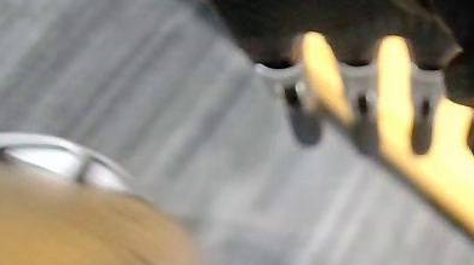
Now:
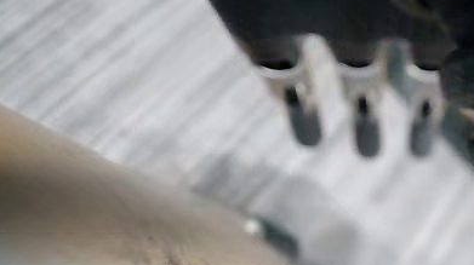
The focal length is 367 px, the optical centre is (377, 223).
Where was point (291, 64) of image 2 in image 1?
on the gripper
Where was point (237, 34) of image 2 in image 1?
on the gripper
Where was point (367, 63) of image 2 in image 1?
on the gripper
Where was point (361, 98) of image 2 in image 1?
on the gripper
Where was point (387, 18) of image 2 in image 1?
on the gripper
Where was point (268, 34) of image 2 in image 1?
on the gripper
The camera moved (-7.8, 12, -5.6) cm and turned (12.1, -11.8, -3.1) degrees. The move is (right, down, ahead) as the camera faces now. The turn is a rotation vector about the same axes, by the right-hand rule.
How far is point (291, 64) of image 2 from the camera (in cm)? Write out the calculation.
Match in image 1: it moves with the camera, so can't triangulate
Depth ~ 12.2 cm
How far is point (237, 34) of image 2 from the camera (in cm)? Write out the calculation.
Match in image 1: it moves with the camera, so can't triangulate
Depth ~ 9.7 cm
